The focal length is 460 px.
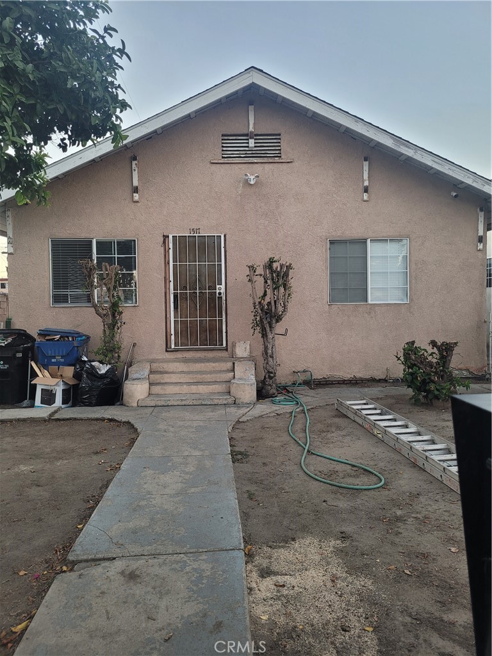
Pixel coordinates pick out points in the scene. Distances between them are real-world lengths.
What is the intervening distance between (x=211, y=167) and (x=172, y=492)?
6492 mm

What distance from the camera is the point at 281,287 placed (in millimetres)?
8297

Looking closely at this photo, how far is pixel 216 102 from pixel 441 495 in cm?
754

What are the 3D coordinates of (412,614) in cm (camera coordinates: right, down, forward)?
(89, 153, 245)

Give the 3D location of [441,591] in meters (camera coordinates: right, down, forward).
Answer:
(1.13, 1.52, 2.63)

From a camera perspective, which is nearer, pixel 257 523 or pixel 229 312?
pixel 257 523

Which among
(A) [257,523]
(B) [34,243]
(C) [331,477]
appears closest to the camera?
(A) [257,523]

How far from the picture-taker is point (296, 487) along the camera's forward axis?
4.25m

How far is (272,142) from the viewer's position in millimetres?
8766

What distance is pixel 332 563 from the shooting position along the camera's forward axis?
2.94m

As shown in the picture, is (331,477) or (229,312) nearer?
(331,477)

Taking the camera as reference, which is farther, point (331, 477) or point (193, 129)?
point (193, 129)

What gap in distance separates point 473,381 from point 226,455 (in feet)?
20.0

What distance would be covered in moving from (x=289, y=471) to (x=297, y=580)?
1.94 m

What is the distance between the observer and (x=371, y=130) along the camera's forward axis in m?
8.22

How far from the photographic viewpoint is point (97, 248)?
8664mm

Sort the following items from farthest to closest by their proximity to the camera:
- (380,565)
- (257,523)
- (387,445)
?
(387,445) → (257,523) → (380,565)

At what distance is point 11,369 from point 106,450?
10.5ft

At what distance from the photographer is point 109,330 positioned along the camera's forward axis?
7.95 m

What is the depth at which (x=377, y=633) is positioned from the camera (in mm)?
2305

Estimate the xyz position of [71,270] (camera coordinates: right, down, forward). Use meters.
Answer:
(-3.29, -1.08, 8.65)

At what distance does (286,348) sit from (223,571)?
624 cm

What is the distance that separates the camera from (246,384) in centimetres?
751
